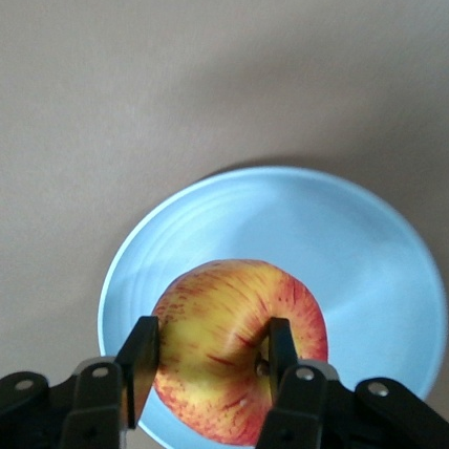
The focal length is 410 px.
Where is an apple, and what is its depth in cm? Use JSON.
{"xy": [215, 312], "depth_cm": 14.5}
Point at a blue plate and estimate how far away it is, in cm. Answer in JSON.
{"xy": [311, 222], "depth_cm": 23.8}
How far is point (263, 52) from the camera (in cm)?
22.8
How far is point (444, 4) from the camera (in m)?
0.22
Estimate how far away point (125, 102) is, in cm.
23.5
